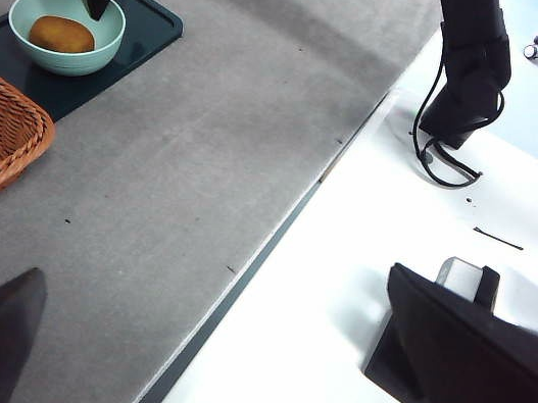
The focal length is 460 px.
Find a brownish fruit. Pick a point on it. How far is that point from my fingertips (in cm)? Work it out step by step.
Where the fingertips would meet: pixel (222, 278), depth ≈ 12.3 cm
Brownish fruit: pixel (58, 34), depth ≈ 50.3 cm
Forward = object depth − fingertip depth = 50.3 − 12.3 = 38.0 cm
Right of the fingertips ≈ -17.4 cm
Down from the fingertips ≈ -17.3 cm
Straight-line distance = √(forward² + right² + down²) = √(38.0² + (-17.4)² + (-17.3)²) = 45.2 cm
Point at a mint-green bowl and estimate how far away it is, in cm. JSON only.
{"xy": [60, 0], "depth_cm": 54.5}
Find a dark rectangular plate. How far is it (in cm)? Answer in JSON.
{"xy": [153, 28], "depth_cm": 60.8}
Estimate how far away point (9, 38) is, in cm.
55.2
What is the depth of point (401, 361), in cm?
39.5
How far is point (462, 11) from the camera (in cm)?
47.0
